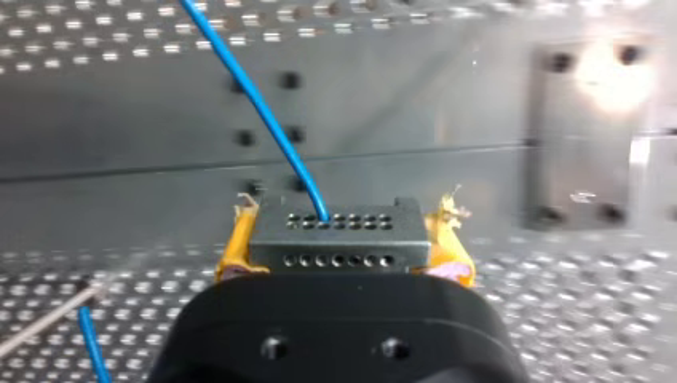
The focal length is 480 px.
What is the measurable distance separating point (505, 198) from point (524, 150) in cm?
2.8

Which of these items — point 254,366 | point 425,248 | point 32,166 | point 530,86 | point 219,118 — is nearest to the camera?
point 254,366

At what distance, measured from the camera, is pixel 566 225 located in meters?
0.26

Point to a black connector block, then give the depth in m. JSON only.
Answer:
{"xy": [320, 248], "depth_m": 0.112}

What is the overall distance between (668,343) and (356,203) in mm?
197

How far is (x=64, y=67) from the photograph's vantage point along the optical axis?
292 mm

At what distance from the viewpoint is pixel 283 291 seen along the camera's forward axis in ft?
0.27

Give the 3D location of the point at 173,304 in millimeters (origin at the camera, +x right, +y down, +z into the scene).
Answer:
(-112, 72, 327)

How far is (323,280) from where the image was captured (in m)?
0.09

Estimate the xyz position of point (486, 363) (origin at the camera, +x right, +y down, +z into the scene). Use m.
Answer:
(0.022, 0.024, 0.069)

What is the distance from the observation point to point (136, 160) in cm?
30.1

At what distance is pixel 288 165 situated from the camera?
28.5 centimetres

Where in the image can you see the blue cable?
(264, 109)

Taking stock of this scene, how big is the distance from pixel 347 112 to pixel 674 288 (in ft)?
0.68

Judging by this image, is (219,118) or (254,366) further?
(219,118)

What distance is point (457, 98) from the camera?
257 mm

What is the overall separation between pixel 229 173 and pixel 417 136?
116 millimetres

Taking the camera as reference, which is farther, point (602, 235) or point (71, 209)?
point (71, 209)

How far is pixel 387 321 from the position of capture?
0.08m
